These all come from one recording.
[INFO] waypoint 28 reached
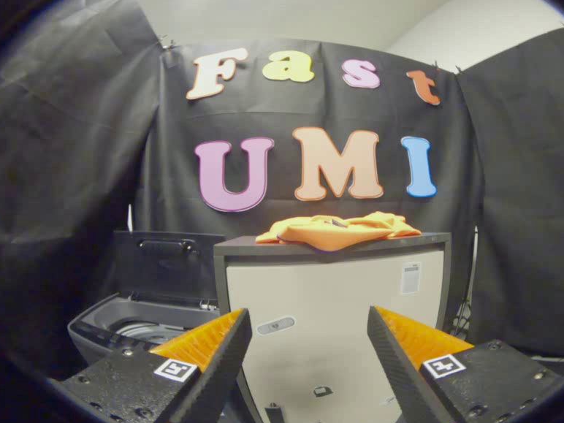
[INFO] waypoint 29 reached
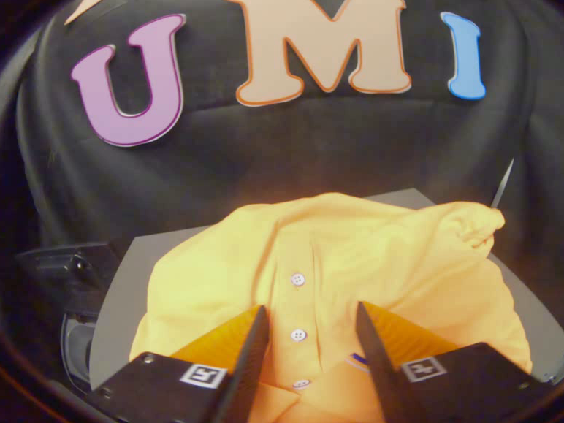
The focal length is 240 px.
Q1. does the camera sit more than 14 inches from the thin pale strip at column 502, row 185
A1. yes

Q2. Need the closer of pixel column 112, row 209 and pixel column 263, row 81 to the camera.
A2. pixel column 263, row 81

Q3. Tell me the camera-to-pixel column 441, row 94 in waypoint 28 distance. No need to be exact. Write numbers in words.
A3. thirty-five inches

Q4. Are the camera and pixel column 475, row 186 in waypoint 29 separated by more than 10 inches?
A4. yes

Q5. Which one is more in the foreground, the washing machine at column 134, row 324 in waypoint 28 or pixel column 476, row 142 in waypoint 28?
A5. the washing machine at column 134, row 324 in waypoint 28

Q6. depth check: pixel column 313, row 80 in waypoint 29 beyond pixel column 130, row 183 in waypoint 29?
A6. no

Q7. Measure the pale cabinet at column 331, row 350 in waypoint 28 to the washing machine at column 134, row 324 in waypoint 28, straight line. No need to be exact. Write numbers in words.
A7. twenty-one inches

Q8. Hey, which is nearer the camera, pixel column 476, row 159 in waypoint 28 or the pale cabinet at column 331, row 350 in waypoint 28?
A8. the pale cabinet at column 331, row 350 in waypoint 28

